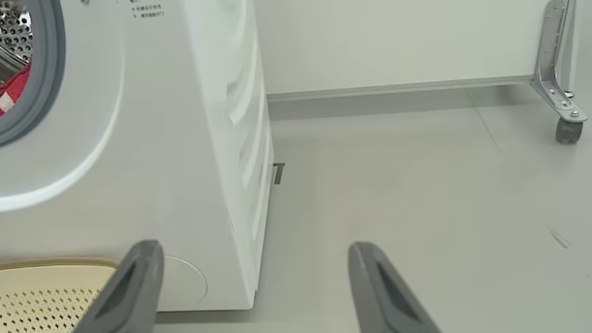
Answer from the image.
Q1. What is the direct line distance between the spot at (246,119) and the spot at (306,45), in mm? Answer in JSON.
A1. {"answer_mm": 424}

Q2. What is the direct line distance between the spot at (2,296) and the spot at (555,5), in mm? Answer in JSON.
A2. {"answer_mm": 1070}

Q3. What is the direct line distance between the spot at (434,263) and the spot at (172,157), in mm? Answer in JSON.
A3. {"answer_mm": 411}

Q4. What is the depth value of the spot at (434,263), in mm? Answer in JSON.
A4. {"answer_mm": 694}

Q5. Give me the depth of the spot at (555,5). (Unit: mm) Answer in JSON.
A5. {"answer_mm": 994}

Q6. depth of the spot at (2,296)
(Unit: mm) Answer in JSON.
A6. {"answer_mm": 566}

